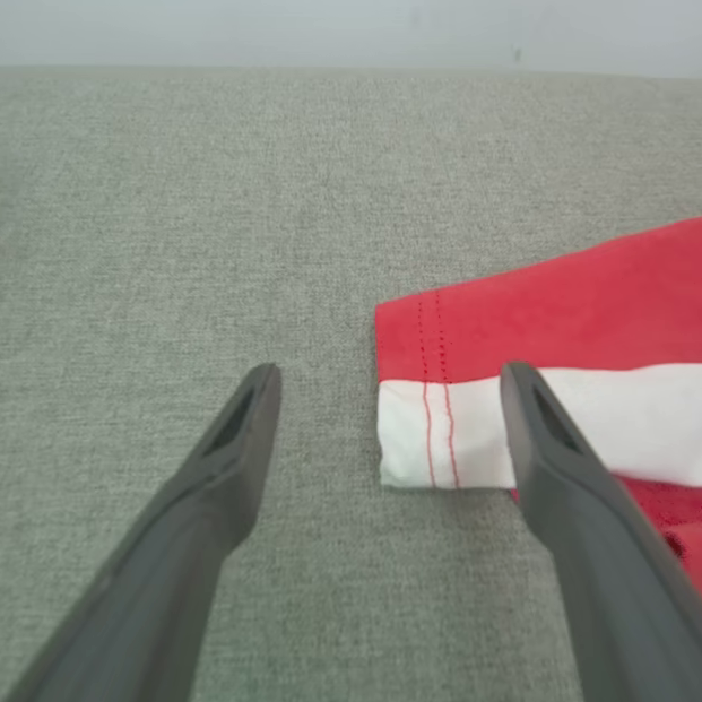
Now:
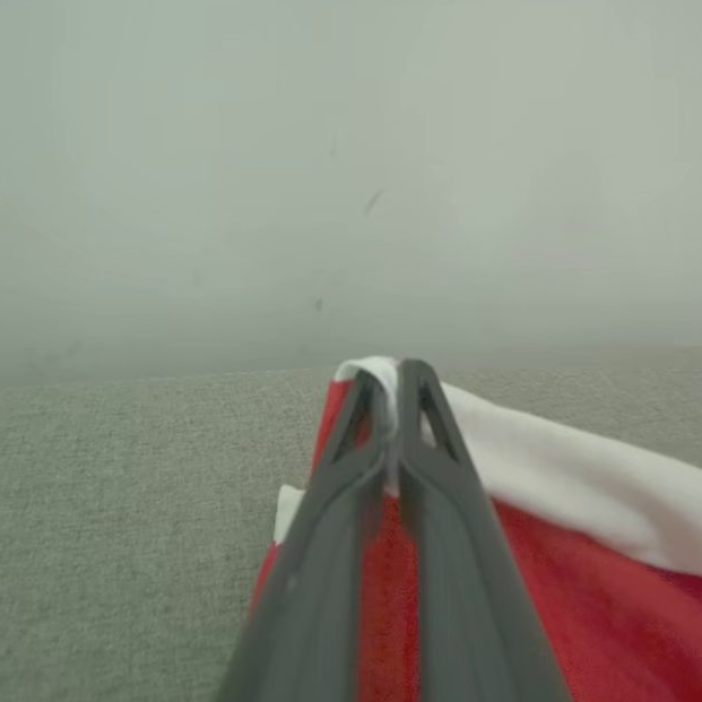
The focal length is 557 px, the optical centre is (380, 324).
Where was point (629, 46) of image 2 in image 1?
out of view
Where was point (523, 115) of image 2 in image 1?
out of view
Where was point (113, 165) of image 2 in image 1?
out of view
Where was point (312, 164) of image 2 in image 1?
out of view
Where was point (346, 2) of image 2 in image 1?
out of view
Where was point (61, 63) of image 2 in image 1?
out of view
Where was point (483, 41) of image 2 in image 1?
out of view
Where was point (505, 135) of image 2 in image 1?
out of view
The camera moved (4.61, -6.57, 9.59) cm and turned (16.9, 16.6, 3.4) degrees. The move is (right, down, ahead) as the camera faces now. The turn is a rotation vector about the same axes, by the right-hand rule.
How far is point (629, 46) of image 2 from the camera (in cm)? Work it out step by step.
Same point in image 1: out of view, so can't triangulate
Estimated depth ≈ 37.4 cm
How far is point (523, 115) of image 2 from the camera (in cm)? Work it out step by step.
Same point in image 1: out of view, so can't triangulate
Estimated depth ≈ 38.2 cm
